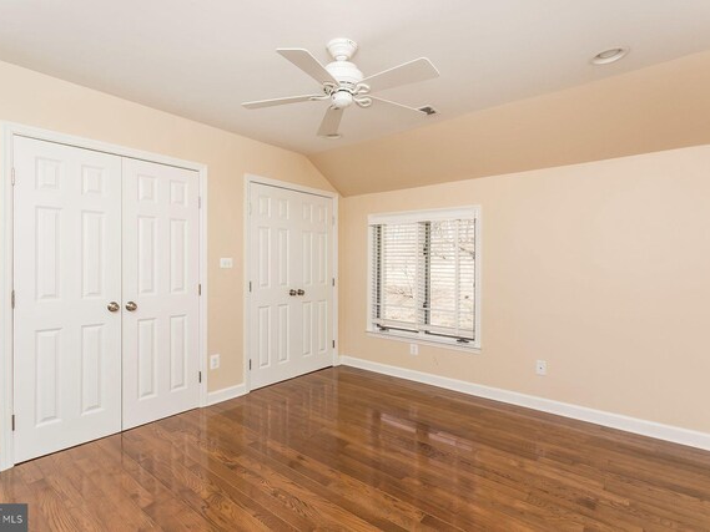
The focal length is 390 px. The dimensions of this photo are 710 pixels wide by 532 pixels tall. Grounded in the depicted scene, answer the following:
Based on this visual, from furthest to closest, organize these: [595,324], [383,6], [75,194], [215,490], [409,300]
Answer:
1. [409,300]
2. [595,324]
3. [75,194]
4. [215,490]
5. [383,6]

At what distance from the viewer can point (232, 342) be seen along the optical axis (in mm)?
3718

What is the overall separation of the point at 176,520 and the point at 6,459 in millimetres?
1334

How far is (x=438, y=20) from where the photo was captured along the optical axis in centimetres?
198

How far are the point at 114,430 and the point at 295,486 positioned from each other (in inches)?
62.8

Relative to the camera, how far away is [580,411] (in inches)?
132

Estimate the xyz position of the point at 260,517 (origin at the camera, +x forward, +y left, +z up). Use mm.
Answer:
(2001, 496, -1312)

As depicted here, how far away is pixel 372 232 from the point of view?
15.7 feet

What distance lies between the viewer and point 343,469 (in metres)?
2.48

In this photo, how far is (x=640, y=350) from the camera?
124 inches

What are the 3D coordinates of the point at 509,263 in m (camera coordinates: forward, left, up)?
(3.76, -1.47, 0.02)

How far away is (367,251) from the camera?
4.79 meters

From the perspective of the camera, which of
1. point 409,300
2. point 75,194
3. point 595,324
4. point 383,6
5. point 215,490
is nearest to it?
point 383,6

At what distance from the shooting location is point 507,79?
2.60m

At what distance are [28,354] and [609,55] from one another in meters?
4.03

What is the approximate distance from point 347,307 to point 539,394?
234 centimetres

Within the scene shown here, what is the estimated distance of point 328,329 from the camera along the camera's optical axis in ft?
15.9

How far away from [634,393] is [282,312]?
3.23 meters

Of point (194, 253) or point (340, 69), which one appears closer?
point (340, 69)

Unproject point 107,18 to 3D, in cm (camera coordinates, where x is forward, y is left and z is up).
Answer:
(193, 126, 126)

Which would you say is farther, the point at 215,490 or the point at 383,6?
the point at 215,490

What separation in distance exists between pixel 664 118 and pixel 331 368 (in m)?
3.90
